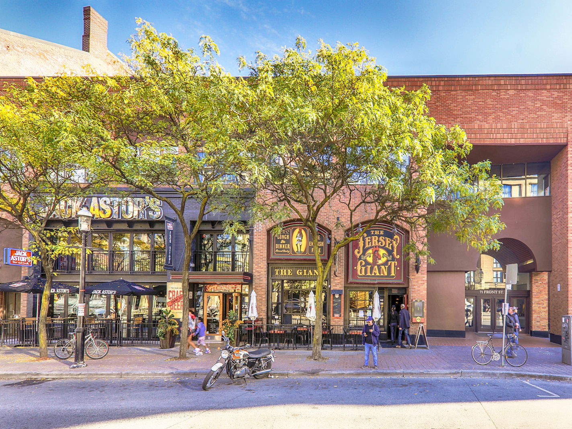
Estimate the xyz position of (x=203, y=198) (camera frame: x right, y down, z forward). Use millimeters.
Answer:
(-2747, -542, 14749)

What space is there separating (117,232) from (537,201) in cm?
2042

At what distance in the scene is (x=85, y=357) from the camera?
15.5 meters

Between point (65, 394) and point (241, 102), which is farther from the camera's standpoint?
point (241, 102)

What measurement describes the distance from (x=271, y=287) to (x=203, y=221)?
4.38 metres

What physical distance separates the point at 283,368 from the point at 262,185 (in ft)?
19.2

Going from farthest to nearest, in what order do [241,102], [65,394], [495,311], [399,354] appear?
[495,311] > [399,354] > [241,102] > [65,394]

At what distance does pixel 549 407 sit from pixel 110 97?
48.2 feet

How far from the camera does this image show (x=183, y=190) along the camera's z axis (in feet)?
47.9

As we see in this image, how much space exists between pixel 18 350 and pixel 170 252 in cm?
693

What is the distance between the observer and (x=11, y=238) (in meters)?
21.4

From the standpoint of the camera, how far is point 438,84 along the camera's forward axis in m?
20.1

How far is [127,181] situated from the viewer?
1410cm

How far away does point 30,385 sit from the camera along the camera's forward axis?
455 inches

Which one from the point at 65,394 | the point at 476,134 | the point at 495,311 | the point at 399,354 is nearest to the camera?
the point at 65,394

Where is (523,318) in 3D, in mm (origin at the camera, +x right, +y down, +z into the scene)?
(13148, 5755, 24930)

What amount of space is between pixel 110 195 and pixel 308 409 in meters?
14.8

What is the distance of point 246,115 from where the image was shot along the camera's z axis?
13.8 metres

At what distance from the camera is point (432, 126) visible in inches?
571

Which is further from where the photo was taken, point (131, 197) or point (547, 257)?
point (547, 257)

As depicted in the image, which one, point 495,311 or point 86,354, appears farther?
point 495,311

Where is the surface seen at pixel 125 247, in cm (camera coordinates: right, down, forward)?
(-772, 160, 2124)

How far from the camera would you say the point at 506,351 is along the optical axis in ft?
48.3
